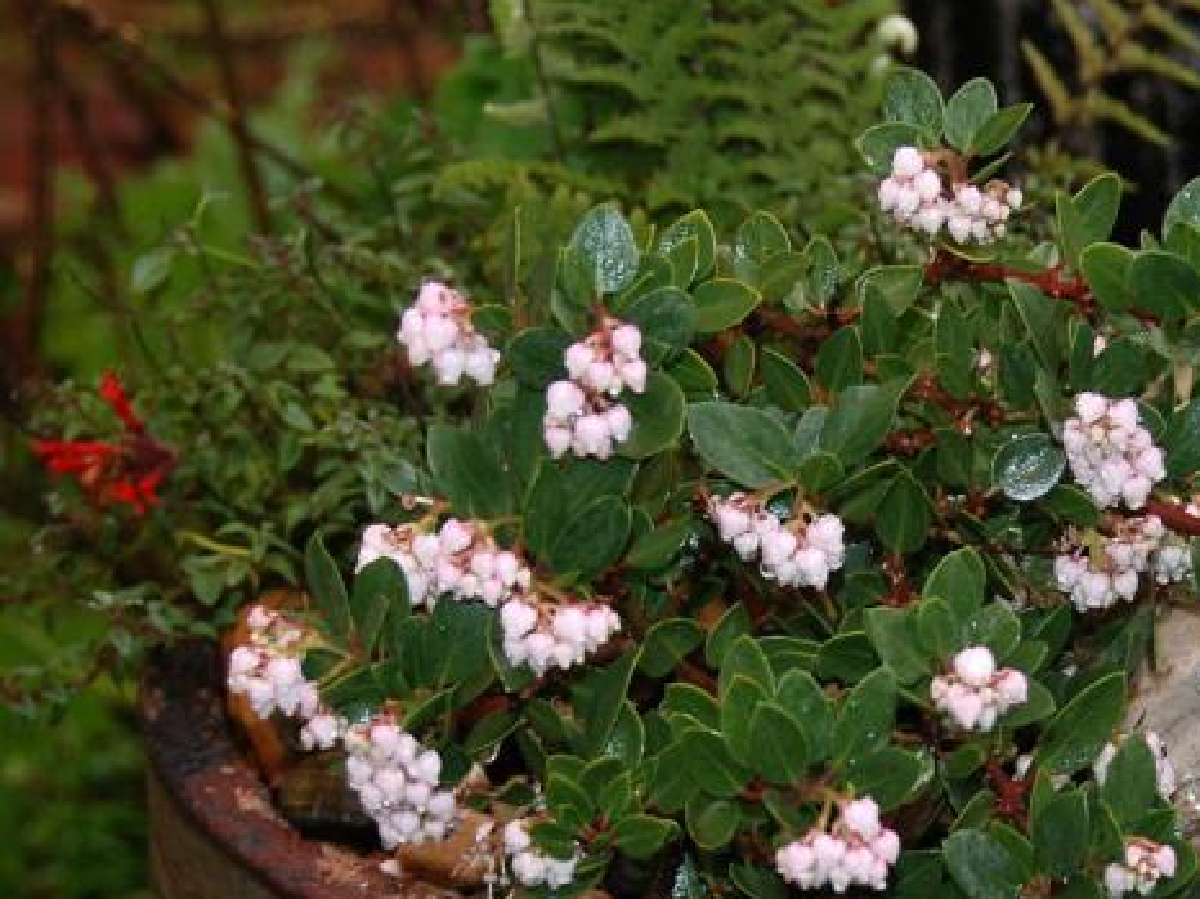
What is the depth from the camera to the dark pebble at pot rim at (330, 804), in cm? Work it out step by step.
Edge pixels: (285, 768), (369, 844)
Actual size across the view ~ 2.8 cm
Size in pixels = sqrt((369 - 285)**2 + (844 - 768)**2) = 113 px
Focal length ~ 5510 px
Depth = focal length * actual size / size in pixels = 5510 * 2.8 / 113 = 136.5 cm
